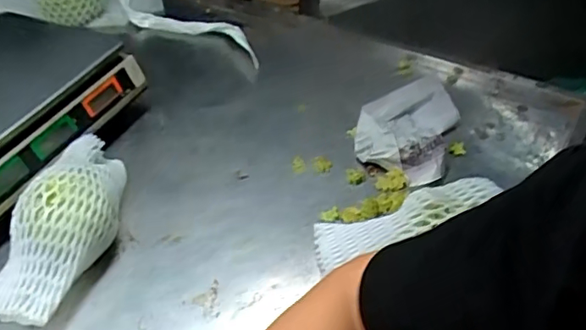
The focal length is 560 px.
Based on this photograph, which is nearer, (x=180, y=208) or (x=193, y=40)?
(x=180, y=208)

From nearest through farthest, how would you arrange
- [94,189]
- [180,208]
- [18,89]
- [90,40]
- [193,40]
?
[94,189] < [180,208] < [18,89] < [90,40] < [193,40]

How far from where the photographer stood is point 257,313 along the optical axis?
57.7 centimetres

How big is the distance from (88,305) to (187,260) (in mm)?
112

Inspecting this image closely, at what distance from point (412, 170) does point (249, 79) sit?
1.058ft

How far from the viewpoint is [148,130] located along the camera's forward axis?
0.78 metres

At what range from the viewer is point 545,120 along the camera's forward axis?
780mm

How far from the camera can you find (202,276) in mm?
615

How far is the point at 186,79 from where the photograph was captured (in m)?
0.86

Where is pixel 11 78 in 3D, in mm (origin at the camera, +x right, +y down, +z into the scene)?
(-387, -119, 777)

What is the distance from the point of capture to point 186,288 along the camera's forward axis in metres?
0.60

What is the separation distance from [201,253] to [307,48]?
1.668 ft

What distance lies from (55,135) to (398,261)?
488 millimetres

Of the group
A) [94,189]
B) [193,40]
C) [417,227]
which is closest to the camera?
[417,227]

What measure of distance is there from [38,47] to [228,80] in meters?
0.27

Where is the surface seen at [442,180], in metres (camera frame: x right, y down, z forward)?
(0.187, 0.020, 0.702)

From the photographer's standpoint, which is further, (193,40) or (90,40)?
(193,40)

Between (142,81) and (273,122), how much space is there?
0.19 metres

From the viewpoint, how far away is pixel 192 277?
61.2cm

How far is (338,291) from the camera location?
0.38 metres

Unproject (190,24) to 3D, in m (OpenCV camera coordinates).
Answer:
(-0.183, -0.251, 1.005)

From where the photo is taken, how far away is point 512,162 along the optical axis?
0.73 meters

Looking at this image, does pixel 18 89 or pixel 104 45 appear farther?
pixel 104 45
